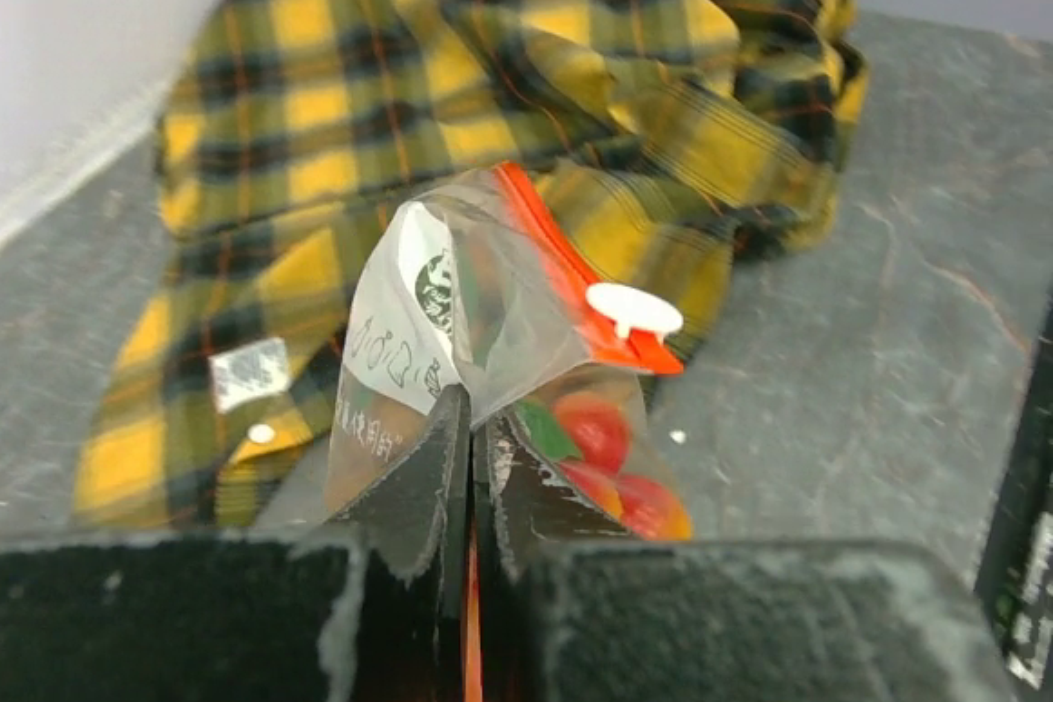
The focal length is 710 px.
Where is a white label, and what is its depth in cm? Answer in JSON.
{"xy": [249, 372], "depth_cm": 45.5}
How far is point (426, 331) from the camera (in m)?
0.16
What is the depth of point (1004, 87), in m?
0.53
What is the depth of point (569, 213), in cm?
44.9
